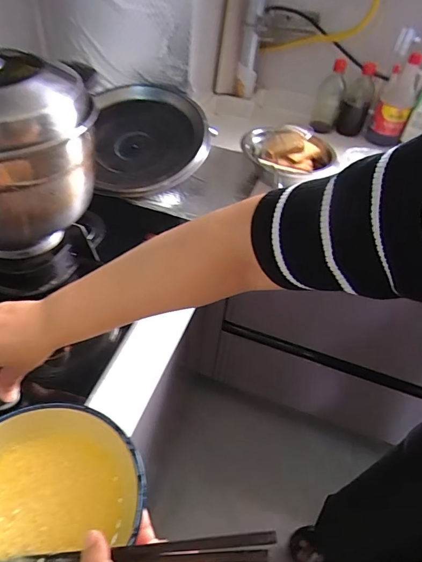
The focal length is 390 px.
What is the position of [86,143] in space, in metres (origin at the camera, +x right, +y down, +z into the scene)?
(-0.176, -0.195, 0.554)

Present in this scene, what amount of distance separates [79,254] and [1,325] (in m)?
0.29

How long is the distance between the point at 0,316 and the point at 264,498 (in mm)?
1143

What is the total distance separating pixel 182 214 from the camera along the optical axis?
0.81 m

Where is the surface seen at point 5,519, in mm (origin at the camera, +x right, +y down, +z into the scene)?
(-177, 205, 335)

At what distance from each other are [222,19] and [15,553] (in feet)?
3.84

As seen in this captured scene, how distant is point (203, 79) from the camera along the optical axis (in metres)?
1.15

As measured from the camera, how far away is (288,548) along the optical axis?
1.14 metres

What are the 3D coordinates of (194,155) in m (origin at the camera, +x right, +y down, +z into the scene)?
(-0.040, -0.296, 0.921)

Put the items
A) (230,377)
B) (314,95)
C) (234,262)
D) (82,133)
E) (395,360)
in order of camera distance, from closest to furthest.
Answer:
1. (234,262)
2. (82,133)
3. (395,360)
4. (314,95)
5. (230,377)

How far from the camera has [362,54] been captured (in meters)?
1.06

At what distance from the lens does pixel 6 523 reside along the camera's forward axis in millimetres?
333

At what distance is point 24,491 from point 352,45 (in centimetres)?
116.9

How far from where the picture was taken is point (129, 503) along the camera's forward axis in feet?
1.07

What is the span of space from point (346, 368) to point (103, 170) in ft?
2.62

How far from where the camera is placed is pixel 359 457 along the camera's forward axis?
4.105 ft

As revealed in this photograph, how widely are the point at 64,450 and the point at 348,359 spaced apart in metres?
0.82

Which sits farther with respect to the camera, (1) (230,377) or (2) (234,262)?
(1) (230,377)

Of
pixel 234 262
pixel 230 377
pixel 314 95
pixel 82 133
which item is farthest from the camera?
pixel 230 377

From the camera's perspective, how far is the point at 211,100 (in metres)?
1.13

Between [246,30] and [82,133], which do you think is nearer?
[82,133]

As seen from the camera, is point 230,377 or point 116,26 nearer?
point 116,26

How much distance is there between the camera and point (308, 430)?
1.30 meters
